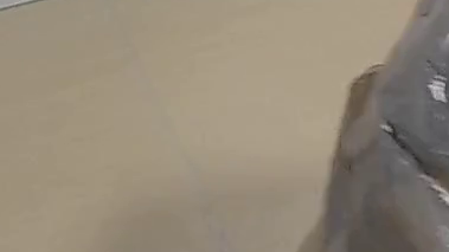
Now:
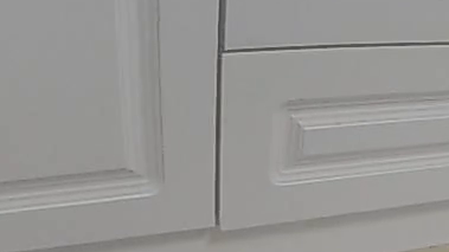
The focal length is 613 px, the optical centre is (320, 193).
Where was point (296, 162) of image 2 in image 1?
out of view
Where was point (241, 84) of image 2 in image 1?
out of view
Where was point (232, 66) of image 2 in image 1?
out of view
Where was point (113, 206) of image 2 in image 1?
out of view
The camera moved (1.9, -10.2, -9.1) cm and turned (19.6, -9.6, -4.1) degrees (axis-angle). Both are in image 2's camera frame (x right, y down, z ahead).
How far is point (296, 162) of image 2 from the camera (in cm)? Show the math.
In image 1: out of view, so can't triangulate
Estimated depth ≈ 55.8 cm
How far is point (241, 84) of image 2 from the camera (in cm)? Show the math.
In image 1: out of view, so can't triangulate
Estimated depth ≈ 48.9 cm
